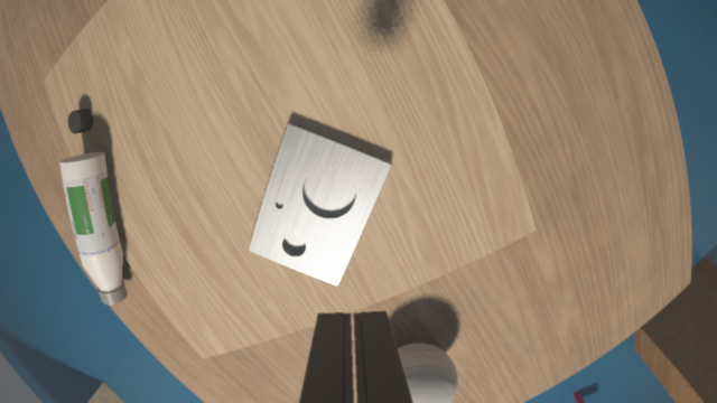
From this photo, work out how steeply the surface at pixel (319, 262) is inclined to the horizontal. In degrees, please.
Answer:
0
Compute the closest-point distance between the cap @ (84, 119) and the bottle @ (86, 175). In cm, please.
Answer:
2.0
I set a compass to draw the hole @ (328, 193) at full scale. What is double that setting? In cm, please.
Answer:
3.7
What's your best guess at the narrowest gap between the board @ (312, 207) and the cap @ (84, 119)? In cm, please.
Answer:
18.5
